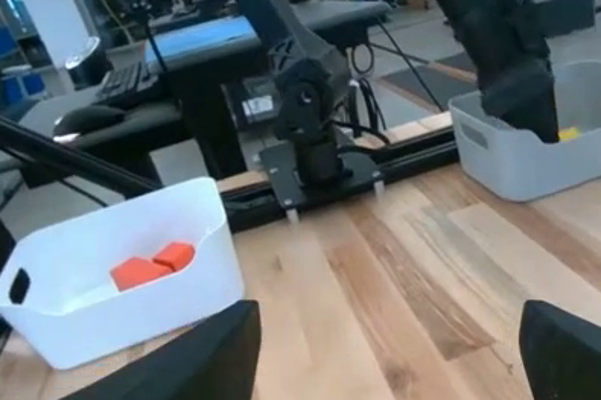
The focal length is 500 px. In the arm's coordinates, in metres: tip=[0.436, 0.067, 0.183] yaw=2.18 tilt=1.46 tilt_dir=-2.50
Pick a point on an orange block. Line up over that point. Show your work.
Orange block: pixel (137, 271)
Where the gripper would land: below the picture
Gap right in the picture: about -0.249 m
Gap up in the picture: about 0.319 m
Picture right, in the arm's axes = (cos(yaw), sin(yaw)) = (cos(2.18), sin(2.18)) = (-0.572, 0.820)
Picture up, in the arm's axes = (-sin(yaw), cos(yaw)) = (-0.820, -0.572)
Move = gap right * picture right + gap up * picture up = -0.249 * (-0.572, 0.820) + 0.319 * (-0.820, -0.572) = (-0.119, -0.387) m
Goal = tip + move = (0.436, 0.067) + (-0.119, -0.387) = (0.317, -0.320) m
Distance to move = sqrt((-0.119)^2 + (-0.387)^2) = 0.405 m
Lined up to begin with (within 0.02 m)? 0.405 >= 0.02, so no
